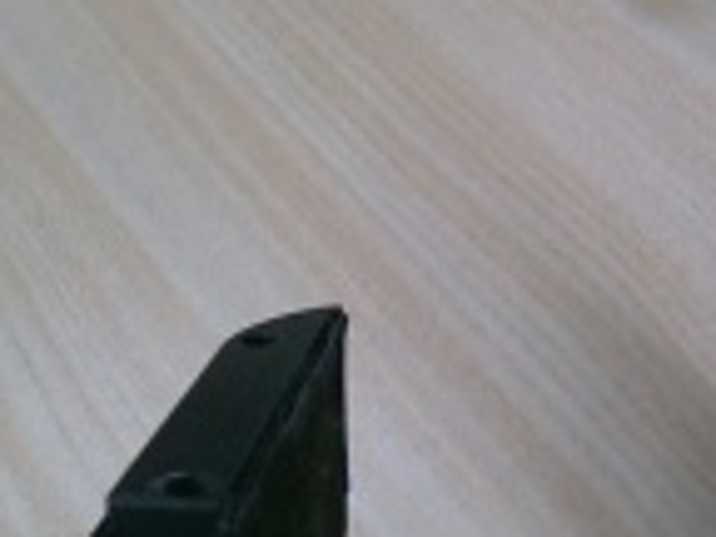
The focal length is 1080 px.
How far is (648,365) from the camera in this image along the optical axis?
0.15 meters

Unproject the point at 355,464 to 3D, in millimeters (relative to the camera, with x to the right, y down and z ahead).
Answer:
(0, 29, 160)

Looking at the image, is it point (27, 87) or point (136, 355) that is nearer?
point (136, 355)

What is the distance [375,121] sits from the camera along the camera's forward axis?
178 millimetres

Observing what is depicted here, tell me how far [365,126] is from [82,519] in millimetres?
77

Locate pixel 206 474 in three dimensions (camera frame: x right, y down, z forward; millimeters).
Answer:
(-10, 14, 73)

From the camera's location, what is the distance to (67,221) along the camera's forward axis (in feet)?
0.65

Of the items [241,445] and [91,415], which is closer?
[241,445]

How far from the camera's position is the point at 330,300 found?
0.559ft

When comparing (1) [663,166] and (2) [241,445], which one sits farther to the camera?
(1) [663,166]

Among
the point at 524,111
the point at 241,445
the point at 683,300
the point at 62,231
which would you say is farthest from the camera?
the point at 62,231

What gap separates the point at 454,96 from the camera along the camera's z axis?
174mm

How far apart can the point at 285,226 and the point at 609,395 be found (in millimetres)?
61

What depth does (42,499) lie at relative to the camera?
0.18 meters

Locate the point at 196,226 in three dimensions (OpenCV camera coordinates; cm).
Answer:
(-2.6, -0.7, 18.6)

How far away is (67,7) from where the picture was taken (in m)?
0.21

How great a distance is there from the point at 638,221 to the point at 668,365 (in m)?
0.02

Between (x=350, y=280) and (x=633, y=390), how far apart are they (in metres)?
0.05

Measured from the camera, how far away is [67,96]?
207mm

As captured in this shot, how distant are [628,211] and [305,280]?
0.170 ft

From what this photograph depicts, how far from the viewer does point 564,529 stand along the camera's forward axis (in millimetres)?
144

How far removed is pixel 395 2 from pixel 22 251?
0.08 m

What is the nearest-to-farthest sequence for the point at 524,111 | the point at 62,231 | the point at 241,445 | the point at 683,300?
the point at 241,445, the point at 683,300, the point at 524,111, the point at 62,231
